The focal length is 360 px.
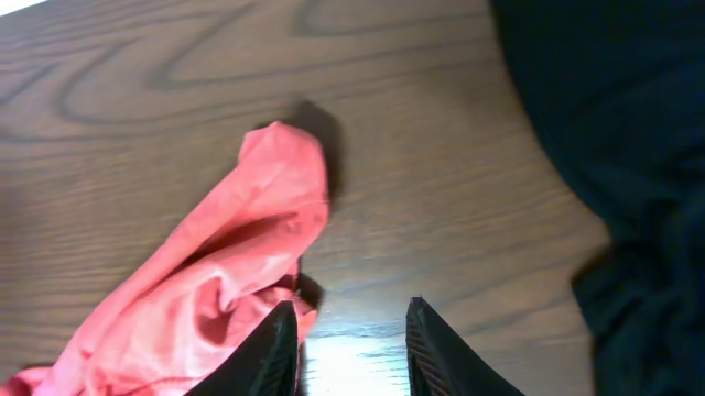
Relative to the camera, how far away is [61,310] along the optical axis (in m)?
0.320

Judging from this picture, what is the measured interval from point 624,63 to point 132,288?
362mm

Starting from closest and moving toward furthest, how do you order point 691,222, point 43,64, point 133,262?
point 691,222, point 133,262, point 43,64

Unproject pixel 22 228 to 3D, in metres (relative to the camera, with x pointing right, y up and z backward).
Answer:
(-0.308, -0.030, -0.334)

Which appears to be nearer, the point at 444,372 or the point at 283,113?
the point at 444,372

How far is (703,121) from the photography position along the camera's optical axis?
0.213 meters

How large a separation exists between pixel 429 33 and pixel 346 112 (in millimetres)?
82

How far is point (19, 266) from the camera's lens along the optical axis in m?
0.332

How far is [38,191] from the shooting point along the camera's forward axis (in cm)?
33.1

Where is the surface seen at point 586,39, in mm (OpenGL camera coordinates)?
(155, 103, -231)

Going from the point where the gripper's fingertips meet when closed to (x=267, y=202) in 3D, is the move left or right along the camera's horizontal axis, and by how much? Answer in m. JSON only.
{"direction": "left", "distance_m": 0.056}

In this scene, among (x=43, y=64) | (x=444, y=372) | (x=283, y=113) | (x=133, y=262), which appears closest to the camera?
(x=444, y=372)

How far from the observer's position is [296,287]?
271 mm

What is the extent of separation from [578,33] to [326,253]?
22.8 cm

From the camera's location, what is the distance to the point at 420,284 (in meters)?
0.252

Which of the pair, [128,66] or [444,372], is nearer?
[444,372]

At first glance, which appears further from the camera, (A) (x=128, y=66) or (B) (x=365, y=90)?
(A) (x=128, y=66)

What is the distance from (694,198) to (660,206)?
16 millimetres

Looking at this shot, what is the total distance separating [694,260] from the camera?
0.663 feet

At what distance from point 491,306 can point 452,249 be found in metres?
0.046

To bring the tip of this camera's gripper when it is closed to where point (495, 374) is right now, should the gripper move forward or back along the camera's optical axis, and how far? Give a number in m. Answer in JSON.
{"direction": "back", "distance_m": 0.036}

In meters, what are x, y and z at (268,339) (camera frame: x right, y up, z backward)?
(-0.016, -0.028, -0.070)

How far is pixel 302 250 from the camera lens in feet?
0.806

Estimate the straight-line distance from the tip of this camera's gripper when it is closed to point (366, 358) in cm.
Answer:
18.3

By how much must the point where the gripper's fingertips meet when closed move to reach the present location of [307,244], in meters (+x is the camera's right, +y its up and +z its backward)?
(-0.028, 0.002, -0.151)

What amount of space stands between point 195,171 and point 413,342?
0.260m

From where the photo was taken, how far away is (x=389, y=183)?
0.852 feet
